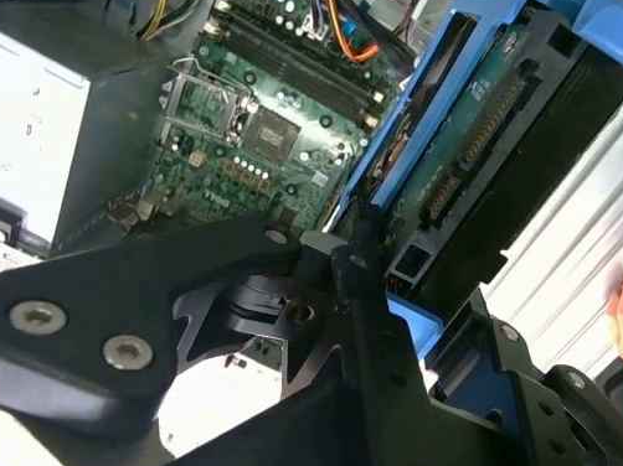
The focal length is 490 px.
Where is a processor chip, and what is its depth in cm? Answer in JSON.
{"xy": [271, 134], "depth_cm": 44.9}
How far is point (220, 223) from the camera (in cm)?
10.4
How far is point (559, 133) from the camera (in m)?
0.110
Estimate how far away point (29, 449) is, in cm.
6.2
